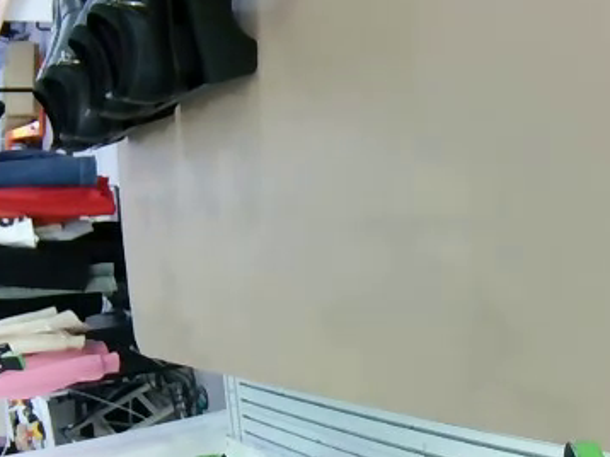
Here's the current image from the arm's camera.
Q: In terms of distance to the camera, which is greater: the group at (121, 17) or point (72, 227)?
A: point (72, 227)
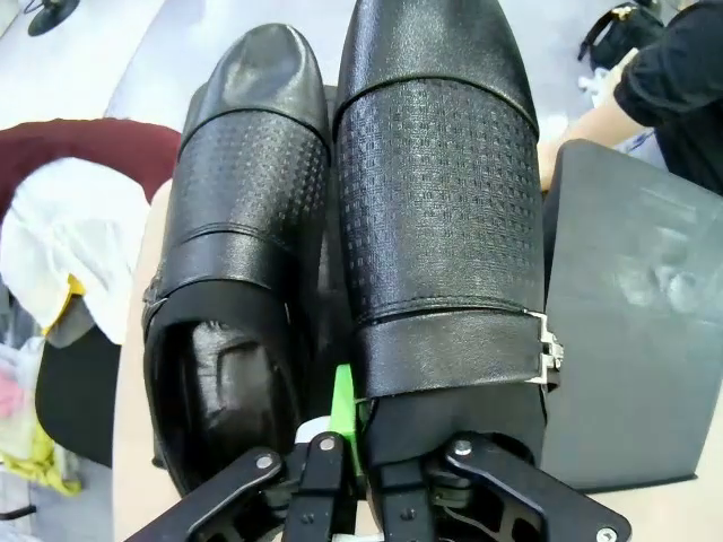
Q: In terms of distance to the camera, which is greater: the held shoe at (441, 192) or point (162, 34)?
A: point (162, 34)
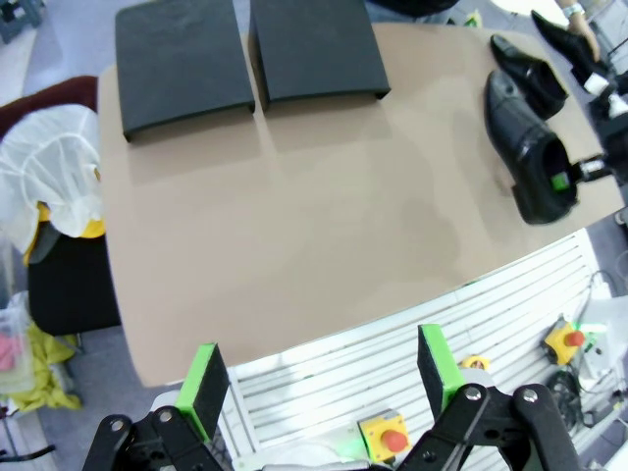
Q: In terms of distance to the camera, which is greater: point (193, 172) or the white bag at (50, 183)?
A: the white bag at (50, 183)
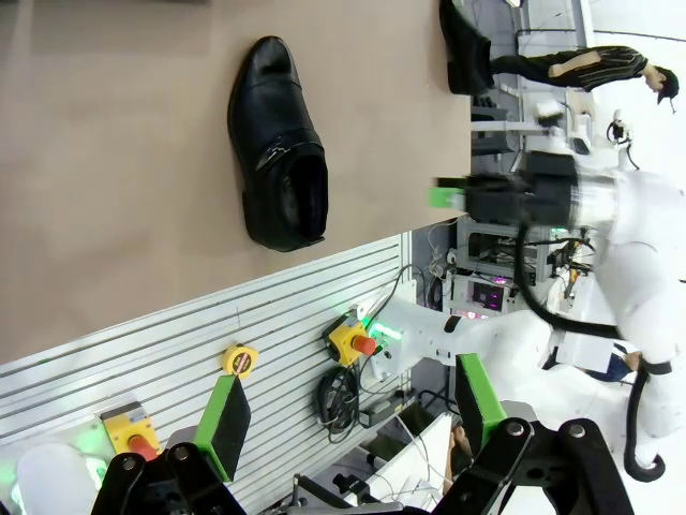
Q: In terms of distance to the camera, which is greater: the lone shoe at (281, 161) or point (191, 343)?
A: point (191, 343)
